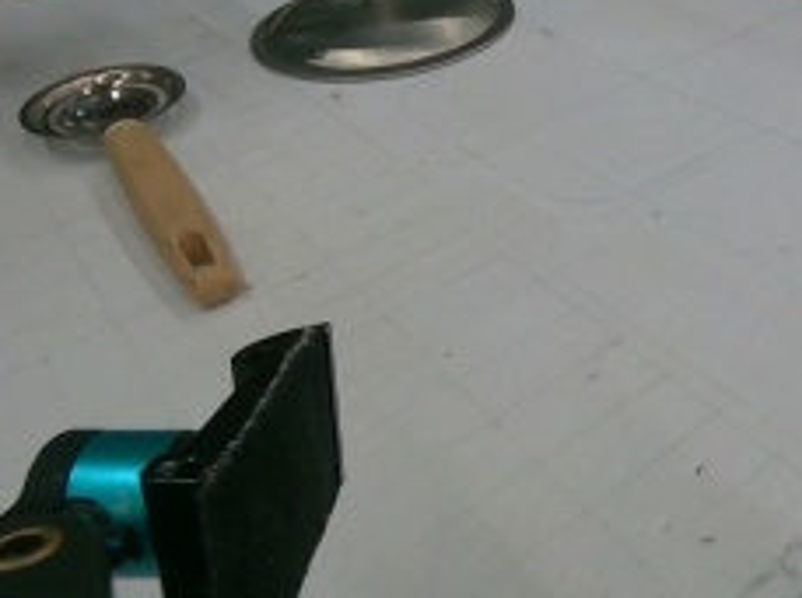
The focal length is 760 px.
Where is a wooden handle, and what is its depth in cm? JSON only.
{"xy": [169, 204], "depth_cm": 27.6}
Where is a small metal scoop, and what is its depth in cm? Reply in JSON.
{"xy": [99, 103], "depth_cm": 36.6}
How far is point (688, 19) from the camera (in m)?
0.404
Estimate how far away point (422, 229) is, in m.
0.282
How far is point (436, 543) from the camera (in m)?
0.185
